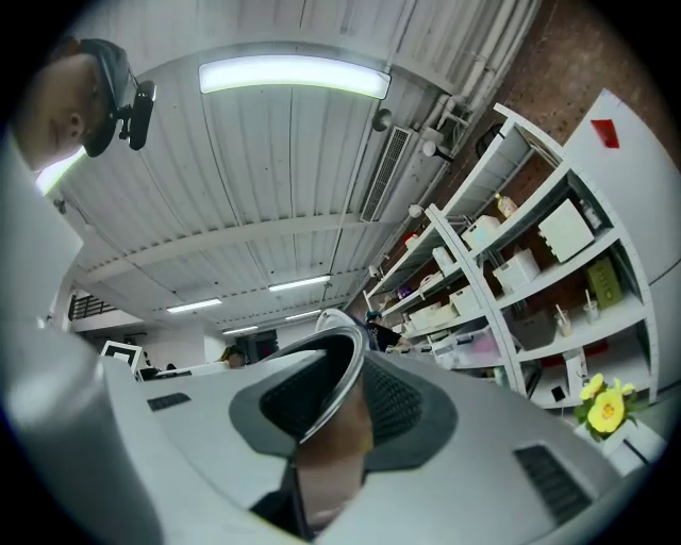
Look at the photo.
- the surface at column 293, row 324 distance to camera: 566 cm
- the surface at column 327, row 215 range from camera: 214 cm
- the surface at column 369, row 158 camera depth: 156 cm
